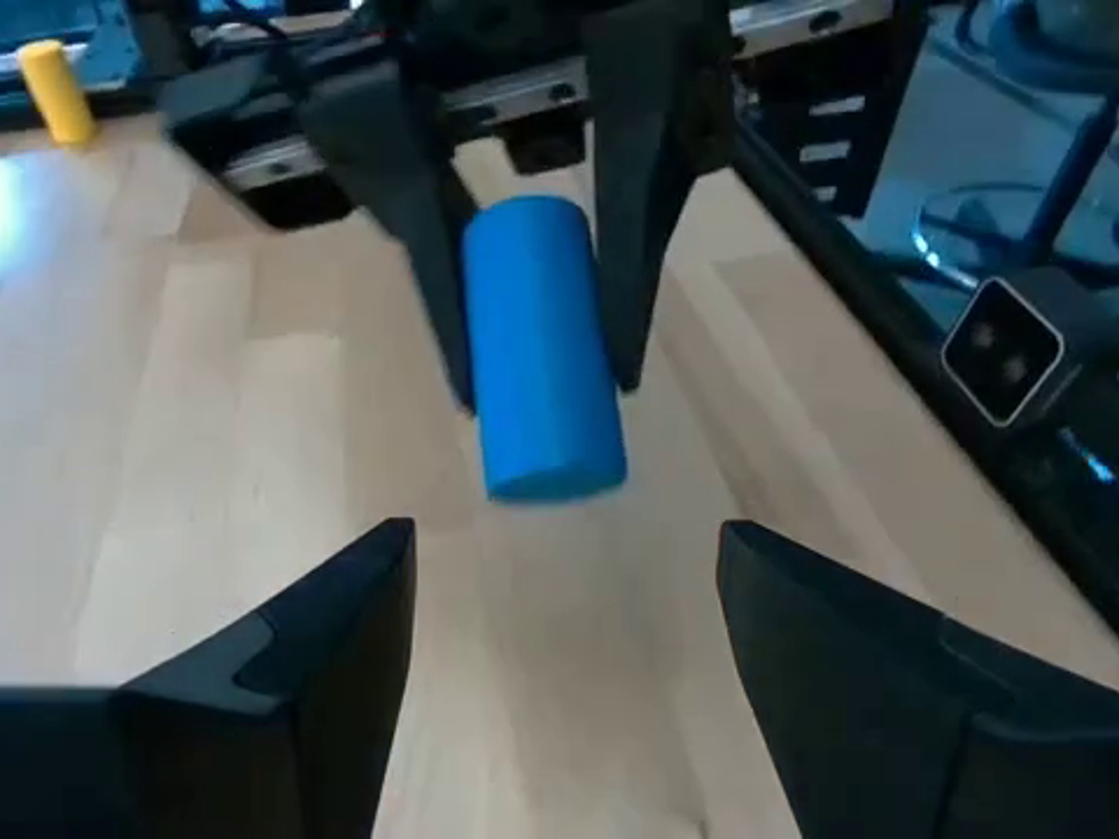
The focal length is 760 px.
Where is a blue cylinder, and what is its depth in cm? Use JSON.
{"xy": [544, 376], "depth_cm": 14.1}
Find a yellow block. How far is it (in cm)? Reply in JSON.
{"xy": [50, 80], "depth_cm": 49.6}
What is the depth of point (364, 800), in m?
0.082
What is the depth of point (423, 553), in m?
0.264
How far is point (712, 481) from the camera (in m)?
0.277
